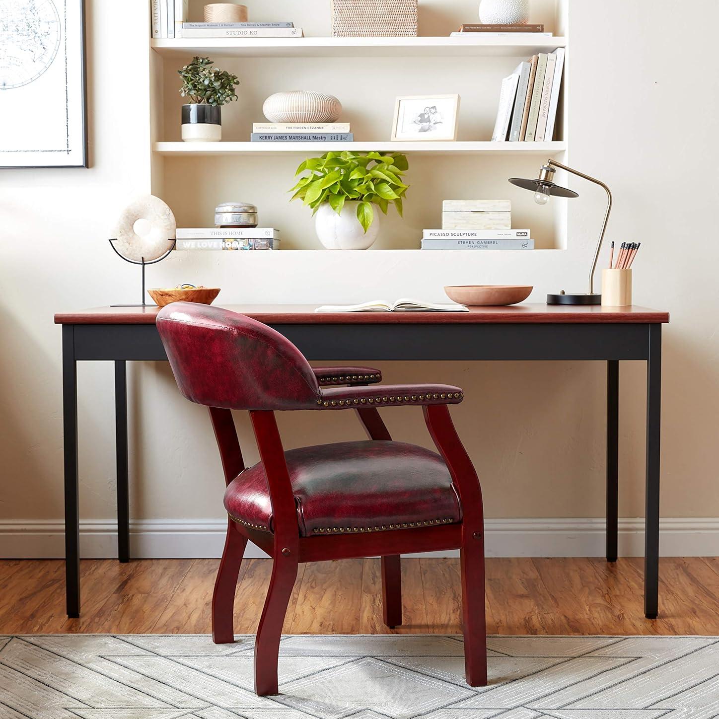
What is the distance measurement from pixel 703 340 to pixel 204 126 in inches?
67.1

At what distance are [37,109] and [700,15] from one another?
2052 mm

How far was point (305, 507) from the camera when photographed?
5.28 feet

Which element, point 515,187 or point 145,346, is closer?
point 145,346

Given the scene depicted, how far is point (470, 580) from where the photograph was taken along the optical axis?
1.72 m

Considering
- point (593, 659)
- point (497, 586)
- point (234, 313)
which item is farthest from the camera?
point (497, 586)

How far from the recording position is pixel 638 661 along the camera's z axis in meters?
1.89

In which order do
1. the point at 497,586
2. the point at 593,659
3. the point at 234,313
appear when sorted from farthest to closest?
the point at 497,586, the point at 593,659, the point at 234,313

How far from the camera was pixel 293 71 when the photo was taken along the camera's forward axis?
110 inches

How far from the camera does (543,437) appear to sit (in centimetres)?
273

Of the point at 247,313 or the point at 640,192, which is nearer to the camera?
the point at 247,313

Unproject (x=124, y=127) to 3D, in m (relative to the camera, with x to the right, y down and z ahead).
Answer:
(-0.73, -0.72, 2.61)

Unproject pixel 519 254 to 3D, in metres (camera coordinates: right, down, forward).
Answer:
(0.50, -0.33, 2.63)

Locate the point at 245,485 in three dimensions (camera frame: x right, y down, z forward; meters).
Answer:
(-0.24, 0.26, 1.75)

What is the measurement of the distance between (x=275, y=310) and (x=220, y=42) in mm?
960

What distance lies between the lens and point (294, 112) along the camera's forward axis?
2.62 meters

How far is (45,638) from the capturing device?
2.01 meters

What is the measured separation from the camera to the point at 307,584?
2.42 meters

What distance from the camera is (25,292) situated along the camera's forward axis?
2.67 metres

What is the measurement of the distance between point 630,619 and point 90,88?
220cm

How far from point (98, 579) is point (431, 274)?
1.36 metres

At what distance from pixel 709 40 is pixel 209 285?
1712 millimetres
